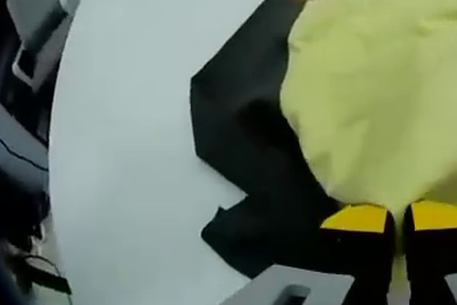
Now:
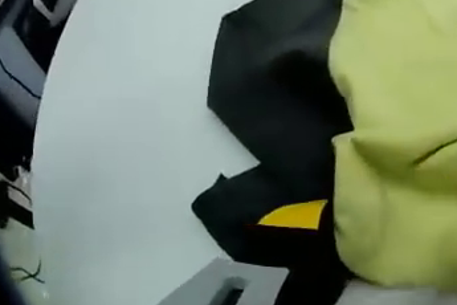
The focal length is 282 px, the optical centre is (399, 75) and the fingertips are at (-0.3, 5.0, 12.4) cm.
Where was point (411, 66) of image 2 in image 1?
[351, 92]
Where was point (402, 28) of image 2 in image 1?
[340, 58]
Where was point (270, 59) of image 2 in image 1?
[236, 108]
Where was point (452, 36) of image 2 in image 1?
[385, 56]
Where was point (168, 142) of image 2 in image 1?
[171, 190]
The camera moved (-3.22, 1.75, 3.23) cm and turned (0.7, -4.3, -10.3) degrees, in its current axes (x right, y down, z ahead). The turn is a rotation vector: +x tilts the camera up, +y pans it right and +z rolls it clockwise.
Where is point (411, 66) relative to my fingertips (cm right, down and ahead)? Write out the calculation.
Same point in image 1: (351, 92)
Lens distortion: small
Without the rotation = (351, 92) rotated by (-0.7, 4.3, 10.3) degrees = (370, 88)
Disparity in x = 370 - 411 = -41 px
Pixels from centre = 370 - 399 = -29 px
Depth = (focal length * move right - pixels from centre * move ahead) / disparity = (282 * (-3.22) - (-29) * 3.23) / (-41) = (-908.04 - (-93.67)) / (-41) = -814.37 / (-41) = 19.9 cm
Right of the camera = (x - centre x) * depth / focal length = (411 - 399) * 19.9 / 282 = 0.8 cm
Down from the camera = (y - centre y) * depth / focal length = (66 - 75) * 19.9 / 282 = -0.6 cm
Offset = (right, down, depth) - fingertips = (0.8, -0.6, 19.9) - (-0.3, 5.0, 12.4) = (1.1, -5.6, 7.5) cm
Between the fingers? no
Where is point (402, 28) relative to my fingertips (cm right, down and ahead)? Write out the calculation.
Same point in image 1: (340, 58)
Lens distortion: small
Without the rotation = (340, 58) rotated by (-0.7, 4.3, 10.3) degrees = (365, 53)
Disparity in x = 365 - 402 = -37 px
Pixels from centre = 365 - 399 = -34 px
Depth = (focal length * move right - pixels from centre * move ahead) / disparity = (282 * (-3.22) - (-34) * 3.23) / (-37) = (-908.04 - (-109.82)) / (-37) = -798.22 / (-37) = 21.6 cm
Right of the camera = (x - centre x) * depth / focal length = (402 - 399) * 21.6 / 282 = 0.2 cm
Down from the camera = (y - centre y) * depth / focal length = (28 - 75) * 21.6 / 282 = -3.6 cm
Offset = (right, down, depth) - fingertips = (0.2, -3.6, 21.6) - (-0.3, 5.0, 12.4) = (0.5, -8.6, 9.2) cm
Between the fingers? no
